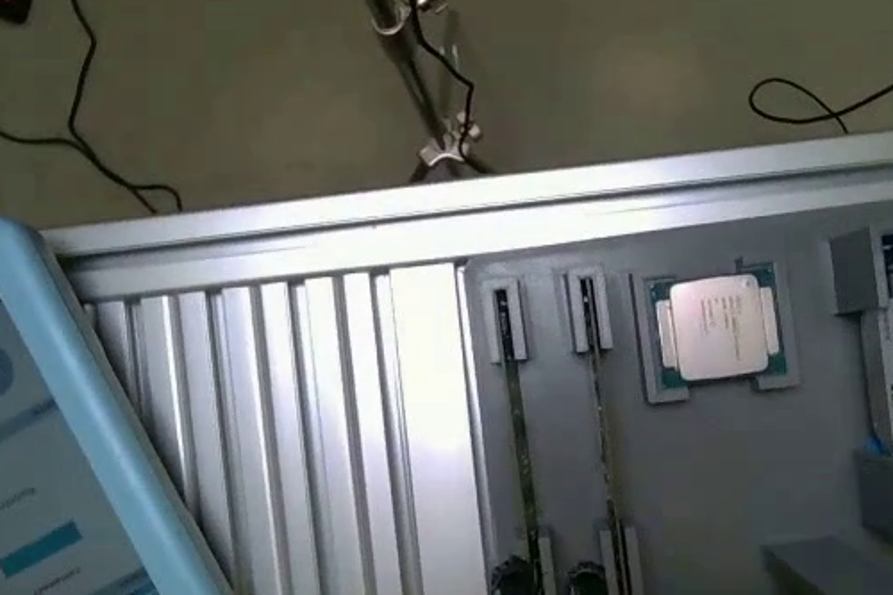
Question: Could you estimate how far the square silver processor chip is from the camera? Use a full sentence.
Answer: Looking through the camera, the square silver processor chip is about 29.4 cm away.

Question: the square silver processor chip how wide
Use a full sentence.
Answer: Measured across, the square silver processor chip comes to 4.8 cm.

